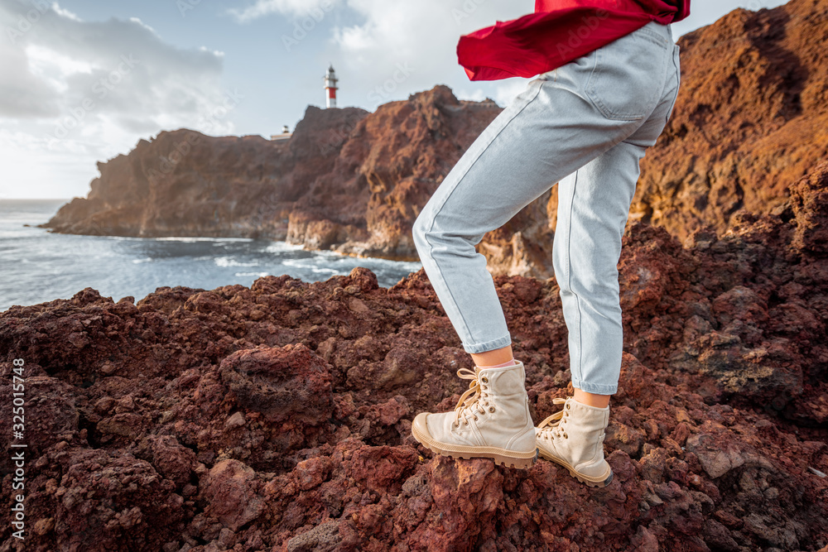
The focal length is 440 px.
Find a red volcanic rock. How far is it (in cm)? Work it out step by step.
Position in the image: (281, 383)
Endpoints: (220, 367), (333, 400)
Apparent span = sqrt((333 - 220)**2 + (400 - 367)**2) = 118 px
Physical span ~ 33.2 cm
Distance from the camera = focal length * physical span / apparent span = 440 * 33.2 / 118 = 123.8 cm
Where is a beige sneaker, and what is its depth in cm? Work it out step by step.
Position in the image: (484, 420)
Endpoints: (416, 439), (527, 407)
Apparent span = sqrt((527 - 416)**2 + (439 - 407)**2) = 116 px
Physical span ~ 25.1 cm
Distance from the camera = focal length * physical span / apparent span = 440 * 25.1 / 116 = 95.2 cm
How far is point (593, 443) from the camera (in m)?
1.00
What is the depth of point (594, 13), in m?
0.79
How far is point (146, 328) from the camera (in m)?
1.49
